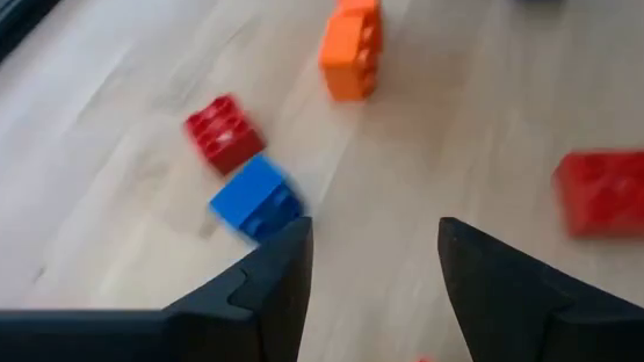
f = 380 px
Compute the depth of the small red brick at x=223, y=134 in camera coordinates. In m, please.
Relative to the camera, the small red brick at x=223, y=134 sits at a depth of 0.196 meters.

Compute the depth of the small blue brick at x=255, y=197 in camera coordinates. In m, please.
Relative to the camera, the small blue brick at x=255, y=197 sits at a depth of 0.159 meters.

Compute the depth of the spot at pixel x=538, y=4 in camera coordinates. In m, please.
Relative to the camera, the spot at pixel x=538, y=4 sits at a depth of 0.208 meters.

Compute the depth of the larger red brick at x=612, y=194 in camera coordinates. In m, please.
Relative to the camera, the larger red brick at x=612, y=194 sits at a depth of 0.135 meters.

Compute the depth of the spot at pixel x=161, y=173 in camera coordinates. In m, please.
Relative to the camera, the spot at pixel x=161, y=173 sits at a depth of 0.219 meters.

